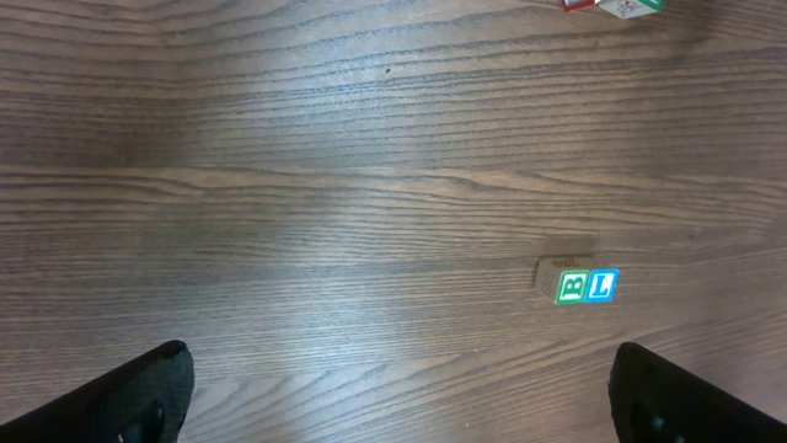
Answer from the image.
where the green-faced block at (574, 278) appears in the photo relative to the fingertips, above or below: above
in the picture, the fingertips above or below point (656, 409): above
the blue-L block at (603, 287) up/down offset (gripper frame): down: 4.9 inches
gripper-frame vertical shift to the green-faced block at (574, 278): down: 4.4 inches
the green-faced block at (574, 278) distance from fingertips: 10.8 inches
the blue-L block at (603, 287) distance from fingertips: 11.8 inches
